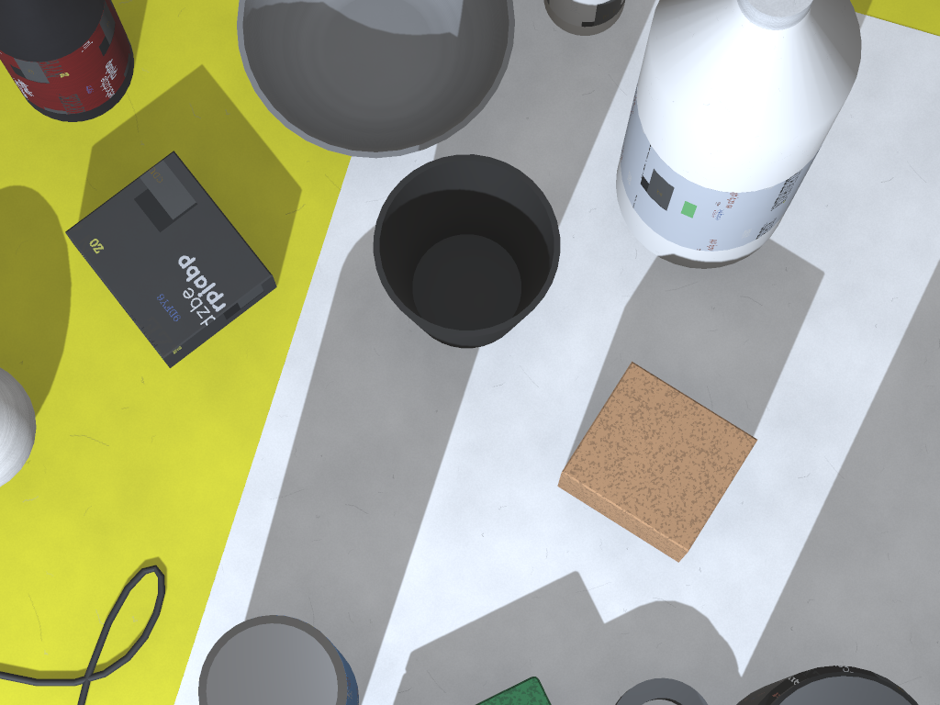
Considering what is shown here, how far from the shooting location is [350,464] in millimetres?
1196

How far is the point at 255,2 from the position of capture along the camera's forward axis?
1207 millimetres

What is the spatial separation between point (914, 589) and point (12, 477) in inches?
17.58

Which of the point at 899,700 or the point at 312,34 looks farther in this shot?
the point at 312,34

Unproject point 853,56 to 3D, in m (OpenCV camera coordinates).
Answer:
(0.158, -0.122, 0.985)

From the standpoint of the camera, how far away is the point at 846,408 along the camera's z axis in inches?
47.31

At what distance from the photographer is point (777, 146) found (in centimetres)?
99.0

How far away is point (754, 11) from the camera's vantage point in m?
0.919

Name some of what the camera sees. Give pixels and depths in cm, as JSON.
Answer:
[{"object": "box", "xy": [655, 462], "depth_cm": 114.2}]

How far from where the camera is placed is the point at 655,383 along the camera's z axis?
1.149 metres

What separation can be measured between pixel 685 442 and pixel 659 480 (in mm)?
22

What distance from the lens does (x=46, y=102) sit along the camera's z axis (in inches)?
47.15

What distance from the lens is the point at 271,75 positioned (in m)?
1.209

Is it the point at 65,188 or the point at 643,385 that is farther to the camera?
the point at 65,188

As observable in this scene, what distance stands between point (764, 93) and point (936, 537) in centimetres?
32.1

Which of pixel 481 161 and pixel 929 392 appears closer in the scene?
pixel 481 161

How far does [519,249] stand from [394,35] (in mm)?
135

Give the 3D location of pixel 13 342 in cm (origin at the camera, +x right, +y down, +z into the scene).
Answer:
(-23.0, -0.5, 120.8)
